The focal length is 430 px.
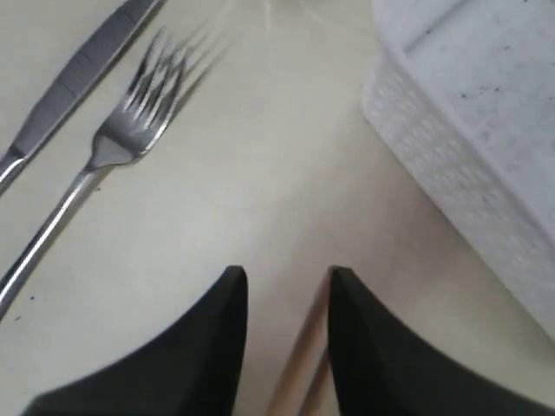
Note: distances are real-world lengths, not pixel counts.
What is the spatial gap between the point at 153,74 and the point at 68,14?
0.051 metres

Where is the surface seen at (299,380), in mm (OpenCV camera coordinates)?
(10, 87, 197)

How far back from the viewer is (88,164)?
20.5 centimetres

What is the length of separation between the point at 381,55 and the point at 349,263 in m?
0.102

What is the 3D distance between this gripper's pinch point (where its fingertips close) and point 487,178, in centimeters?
7.1

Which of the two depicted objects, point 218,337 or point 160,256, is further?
point 160,256

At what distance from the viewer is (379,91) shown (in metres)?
0.155

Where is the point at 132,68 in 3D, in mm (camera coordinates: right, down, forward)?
(-70, -60, 207)

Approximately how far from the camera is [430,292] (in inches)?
7.79

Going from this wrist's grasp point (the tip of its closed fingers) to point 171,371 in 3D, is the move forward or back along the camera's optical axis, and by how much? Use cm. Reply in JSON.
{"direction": "back", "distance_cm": 5.4}

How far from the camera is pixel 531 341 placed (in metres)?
0.196

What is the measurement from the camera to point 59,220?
0.664ft

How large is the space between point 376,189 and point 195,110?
0.309 feet

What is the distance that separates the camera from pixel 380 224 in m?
0.200

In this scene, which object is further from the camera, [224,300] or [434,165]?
[434,165]

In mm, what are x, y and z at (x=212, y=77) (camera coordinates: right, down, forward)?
(-31, -55, 206)

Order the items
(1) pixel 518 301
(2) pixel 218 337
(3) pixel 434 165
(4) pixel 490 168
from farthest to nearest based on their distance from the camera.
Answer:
1. (1) pixel 518 301
2. (3) pixel 434 165
3. (4) pixel 490 168
4. (2) pixel 218 337

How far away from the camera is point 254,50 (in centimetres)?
20.6

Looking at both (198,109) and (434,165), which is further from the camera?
(198,109)

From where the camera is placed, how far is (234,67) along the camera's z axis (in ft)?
0.676

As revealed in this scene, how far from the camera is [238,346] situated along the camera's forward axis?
0.340 ft

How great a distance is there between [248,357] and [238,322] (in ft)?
0.353

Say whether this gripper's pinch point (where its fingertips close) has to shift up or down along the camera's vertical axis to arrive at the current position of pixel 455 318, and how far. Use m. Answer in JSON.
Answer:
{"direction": "down", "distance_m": 0.024}

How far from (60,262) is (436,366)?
183mm

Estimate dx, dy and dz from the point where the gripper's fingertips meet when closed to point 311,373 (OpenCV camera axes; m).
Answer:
(0.014, 0.050, 0.077)

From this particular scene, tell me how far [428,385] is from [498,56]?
0.184 meters

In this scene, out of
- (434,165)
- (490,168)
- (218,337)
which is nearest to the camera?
(218,337)
